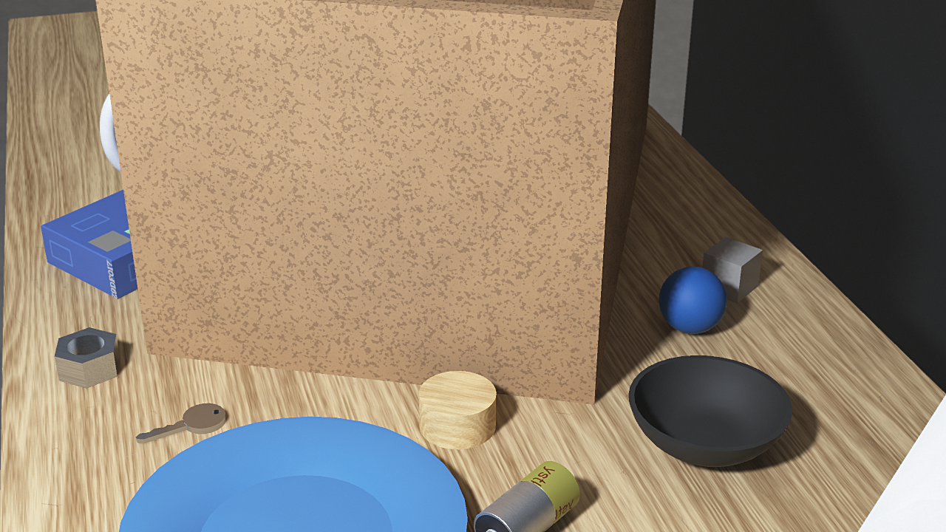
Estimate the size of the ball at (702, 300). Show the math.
Actual span ≈ 3.9 cm
Endpoints: (658, 300), (726, 300)
Span in the image = 726 - 658 = 68 px
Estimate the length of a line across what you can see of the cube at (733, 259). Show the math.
Actual span ≈ 3.6 cm
Endpoints: (719, 241), (755, 287)
Span in the image = √((755 - 719)² + (287 - 241)²) = 58 px
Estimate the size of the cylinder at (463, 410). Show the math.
Actual span ≈ 4.0 cm
Endpoints: (419, 410), (495, 410)
Span in the image = 495 - 419 = 76 px
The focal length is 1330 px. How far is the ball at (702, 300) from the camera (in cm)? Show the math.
Distance = focal length · actual span / span in the image = 1330 · 3.9 / 68 = 76.3 cm
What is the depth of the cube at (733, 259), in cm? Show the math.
Distance = focal length · actual span / span in the image = 1330 · 3.6 / 58 = 82.6 cm
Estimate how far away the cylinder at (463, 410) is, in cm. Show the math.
Distance = focal length · actual span / span in the image = 1330 · 4.0 / 76 = 70.0 cm
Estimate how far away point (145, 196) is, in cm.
71.7
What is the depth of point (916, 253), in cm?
112.3
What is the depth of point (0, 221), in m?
2.329
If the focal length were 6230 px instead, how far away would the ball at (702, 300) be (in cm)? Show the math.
Distance = focal length · actual span / span in the image = 6230 · 3.9 / 68 = 357.3 cm
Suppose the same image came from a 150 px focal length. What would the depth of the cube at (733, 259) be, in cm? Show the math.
Distance = focal length · actual span / span in the image = 150 · 3.6 / 58 = 9.3 cm
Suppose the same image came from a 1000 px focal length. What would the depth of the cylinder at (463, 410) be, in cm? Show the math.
Distance = focal length · actual span / span in the image = 1000 · 4.0 / 76 = 52.6 cm
